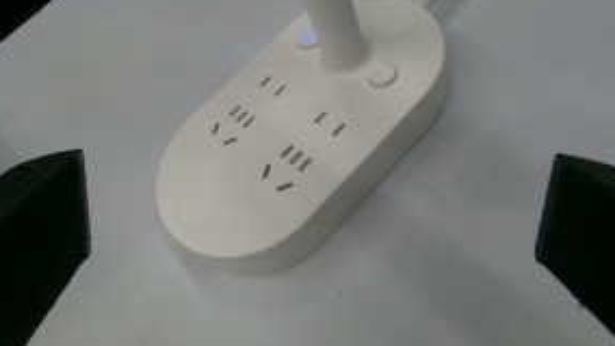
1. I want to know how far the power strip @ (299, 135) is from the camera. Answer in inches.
9.3 inches
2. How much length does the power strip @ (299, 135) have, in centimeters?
17.5 centimeters
